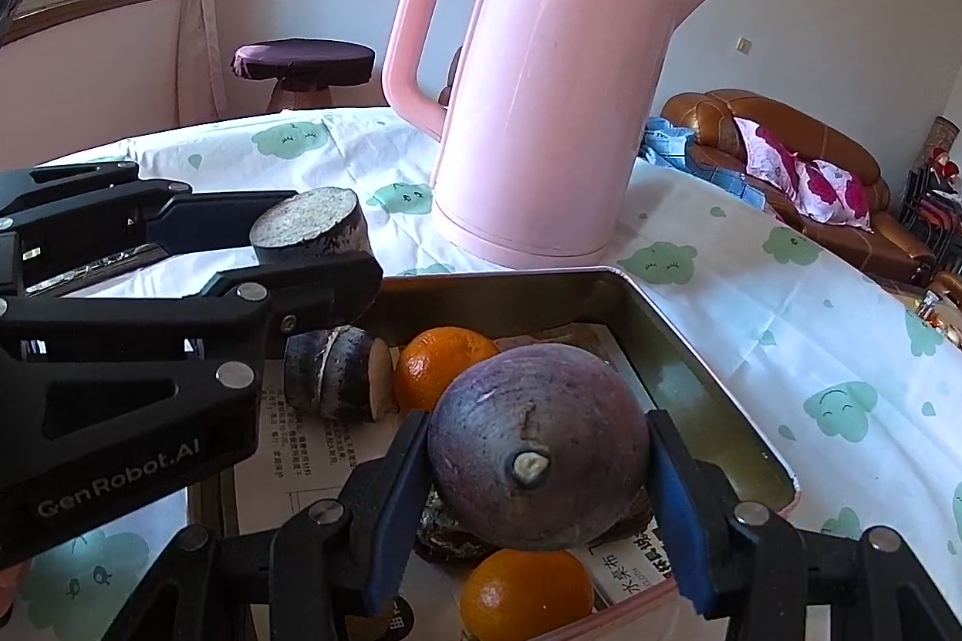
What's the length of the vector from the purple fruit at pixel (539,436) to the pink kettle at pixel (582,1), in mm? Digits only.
234
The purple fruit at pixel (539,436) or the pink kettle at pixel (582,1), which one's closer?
purple fruit
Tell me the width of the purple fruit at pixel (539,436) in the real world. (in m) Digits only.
0.047
